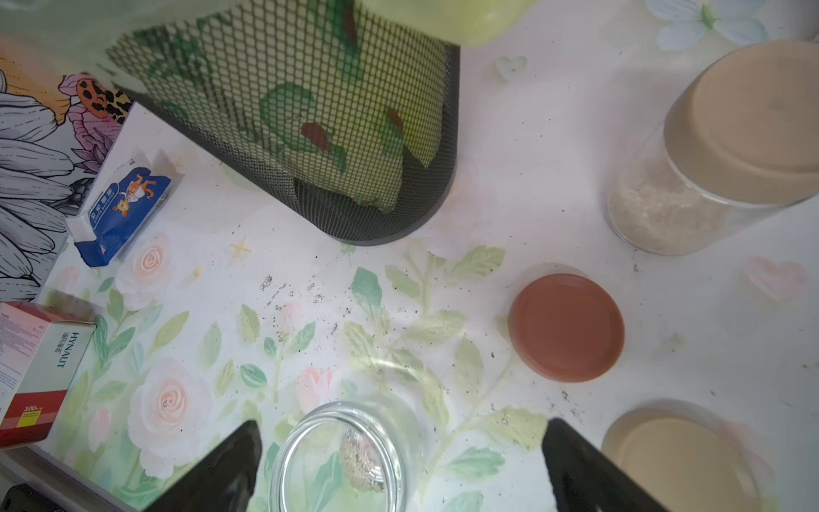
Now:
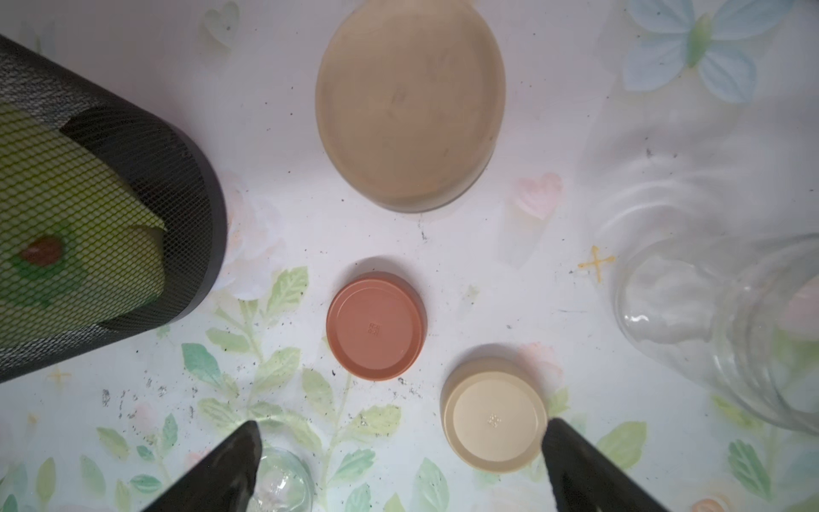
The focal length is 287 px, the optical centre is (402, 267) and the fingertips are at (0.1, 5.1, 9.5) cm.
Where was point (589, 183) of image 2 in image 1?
out of view
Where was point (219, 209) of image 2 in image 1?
[451, 177]
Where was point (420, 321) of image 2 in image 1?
[620, 338]
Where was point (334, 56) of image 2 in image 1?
[730, 65]
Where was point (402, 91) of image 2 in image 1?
[779, 104]
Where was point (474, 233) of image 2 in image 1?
[694, 286]
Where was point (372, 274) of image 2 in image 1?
[576, 278]
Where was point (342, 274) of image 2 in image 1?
[539, 269]
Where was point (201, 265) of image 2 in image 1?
[414, 210]
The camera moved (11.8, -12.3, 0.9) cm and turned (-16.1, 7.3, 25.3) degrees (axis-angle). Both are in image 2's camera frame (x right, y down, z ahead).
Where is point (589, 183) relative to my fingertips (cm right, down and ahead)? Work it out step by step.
Same point in image 1: out of view, so can't triangulate
Estimated depth ≈ 21.8 cm
Right of the camera ≈ 14.2 cm
Down from the camera ≈ -6.0 cm
Offset = (right, down, depth) - fingertips = (14.2, -6.0, 21.8) - (0.1, 5.1, 9.5) = (14.1, -11.1, 12.3) cm
If I closed now, would that point be between the fingertips? no
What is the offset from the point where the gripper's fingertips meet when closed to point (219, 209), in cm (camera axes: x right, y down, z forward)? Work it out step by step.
Same point in image 1: (451, 177)
Lens distortion: small
Without the rotation = (451, 177) rotated by (16.1, -7.3, -25.3) degrees = (351, 74)
Shift in y = 74 - 209 = -135 px
Pixels from centre = 74 - 267 = -193 px
Depth = (focal length × move down - pixels from centre × move ahead) / shift = (287 × (-12.3) - (-193) × 0.9) / (-135) = (-3530.1 - (-173.7)) / (-135) = -3356.4 / (-135) = 24.9 cm
Right of the camera ≈ -15.9 cm
Down from the camera ≈ -4.7 cm
Offset = (right, down, depth) - fingertips = (-15.9, -4.7, 24.9) - (0.1, 5.1, 9.5) = (-16.0, -9.8, 15.4) cm
If I closed now, would that point be between the fingertips? no
